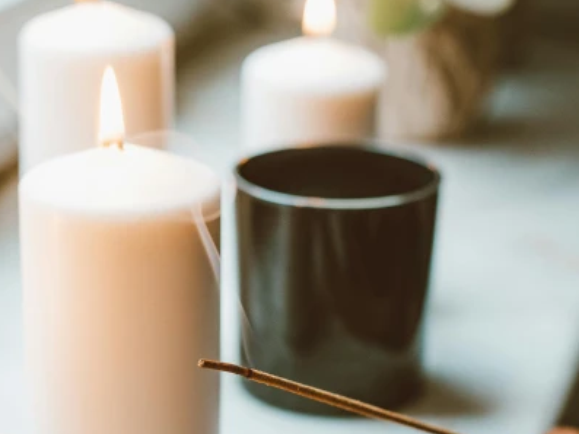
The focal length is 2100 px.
Tell me the distance from the viewpoint to the white pillar candle at (124,334).
697 mm

Okay, and how long is the candle flame at (110,111)?
27 mm

I'm curious how wide the candle flame at (110,111) is.
9 mm

gripper aperture needed for the glossy black container?
71 mm

Depth reading at the candle flame at (110,111)?
726 mm

How far does the glossy black container lie from the point of view of this shot?
784 mm

